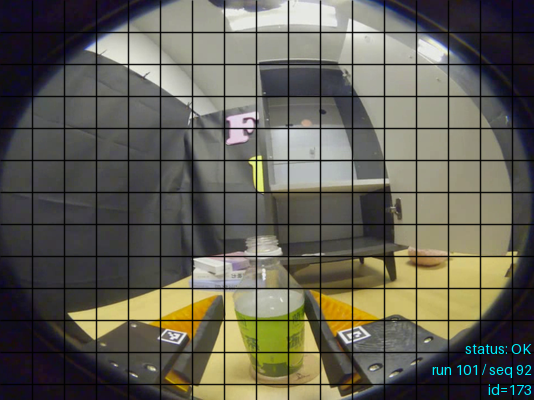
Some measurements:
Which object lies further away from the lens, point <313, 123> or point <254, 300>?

Point <313, 123>.

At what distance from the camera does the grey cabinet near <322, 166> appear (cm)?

46.1 centimetres.

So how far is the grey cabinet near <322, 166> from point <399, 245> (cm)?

30.3 centimetres.

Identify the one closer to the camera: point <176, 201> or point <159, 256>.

Point <159, 256>.

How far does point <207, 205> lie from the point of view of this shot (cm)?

71.0 centimetres.

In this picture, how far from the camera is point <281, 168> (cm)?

47.0 centimetres.

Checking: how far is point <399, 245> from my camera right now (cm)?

24.4 centimetres.

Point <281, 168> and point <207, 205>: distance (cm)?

39.5 centimetres.

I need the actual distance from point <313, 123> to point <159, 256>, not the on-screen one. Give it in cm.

74.3 centimetres.

